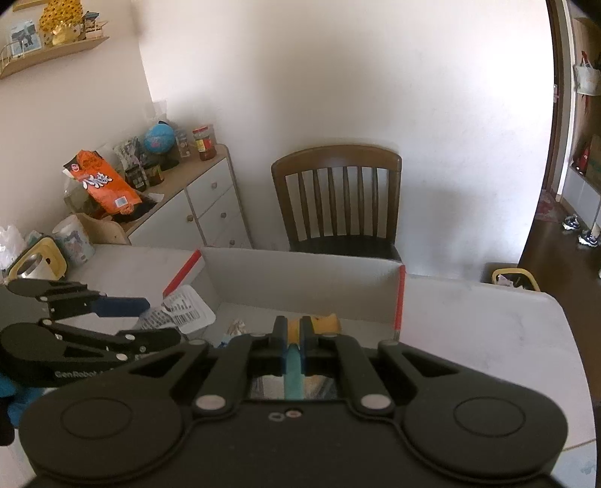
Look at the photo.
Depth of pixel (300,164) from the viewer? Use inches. 36.6 inches
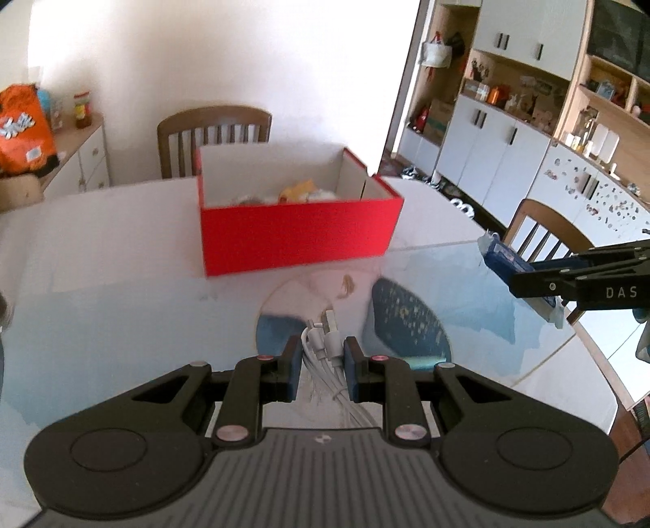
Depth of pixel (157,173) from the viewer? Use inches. 43.1 inches
